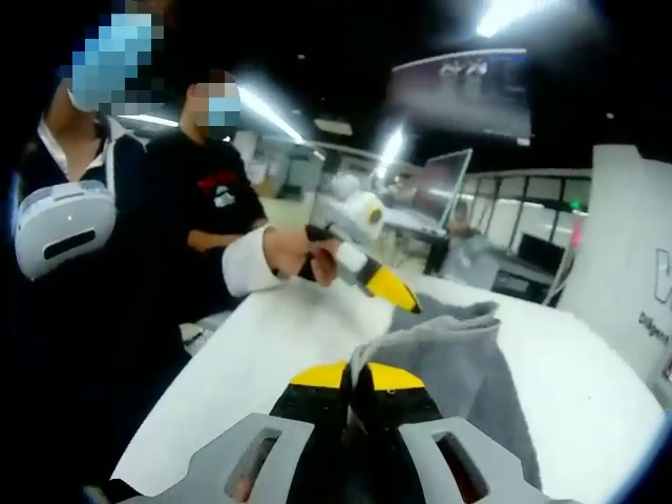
Camera-to-point column 538, row 218 range?
A: 7715 mm
B: 2744 mm
C: 3873 mm
D: 5466 mm
=> B
Which one is closer up, the white table at column 263, row 347 or point column 453, row 410?
A: the white table at column 263, row 347
B: point column 453, row 410
=> B
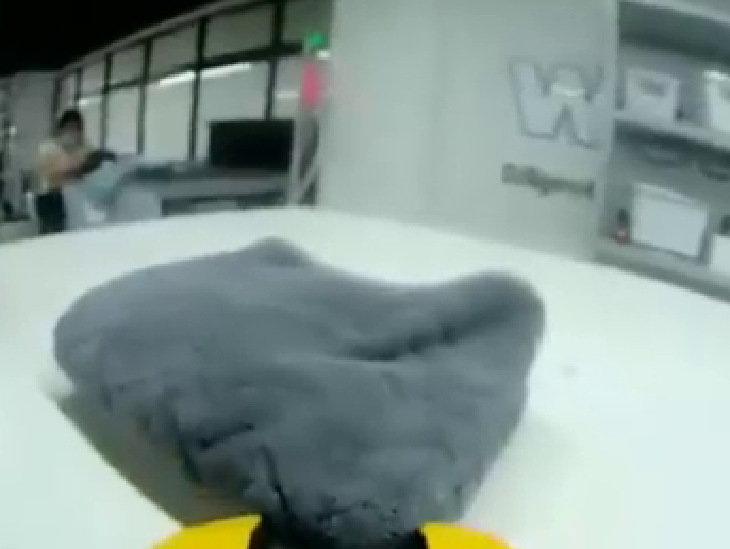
Camera-to-point column 307, row 126 range?
A: 1610 mm
B: 2617 mm
C: 991 mm
D: 610 mm
=> B
Which one is closer up, the grey fluffy towel at column 307, row 352 or point column 230, row 43?
A: point column 230, row 43
B: the grey fluffy towel at column 307, row 352
=> B
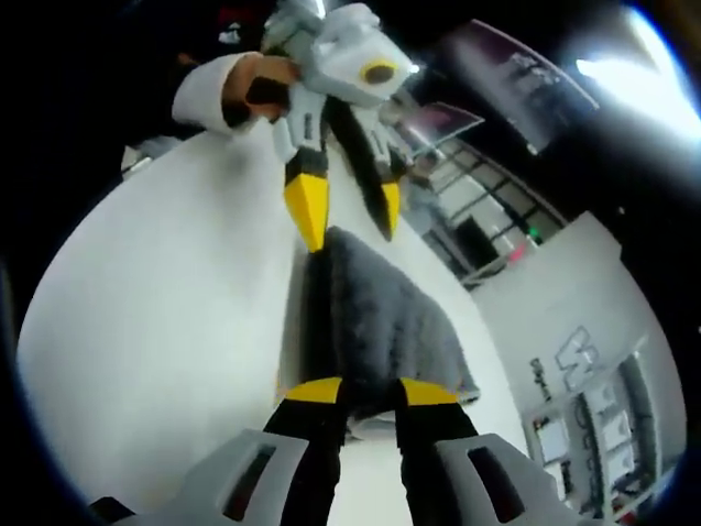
Camera-to-towel at column 383, row 318 range?
A: 36 mm
B: 168 mm
C: 101 mm
D: 60 mm
=> B
Which one is closer up, point column 292, row 406 or point column 519, row 427?
A: point column 519, row 427
B: point column 292, row 406
=> B
